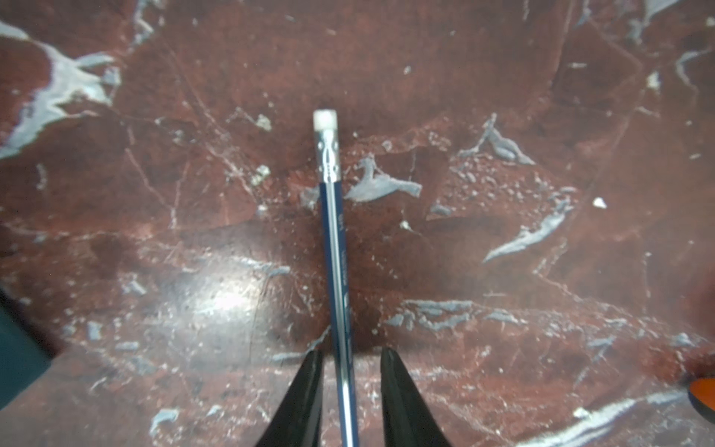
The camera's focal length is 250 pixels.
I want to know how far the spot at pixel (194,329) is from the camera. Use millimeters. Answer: 94
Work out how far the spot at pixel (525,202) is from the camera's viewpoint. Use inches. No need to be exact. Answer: 4
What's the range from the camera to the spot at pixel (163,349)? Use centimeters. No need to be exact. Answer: 9
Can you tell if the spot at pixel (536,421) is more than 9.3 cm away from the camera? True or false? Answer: true
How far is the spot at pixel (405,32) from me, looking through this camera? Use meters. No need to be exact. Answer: 0.07
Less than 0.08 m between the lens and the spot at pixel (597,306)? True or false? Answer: false
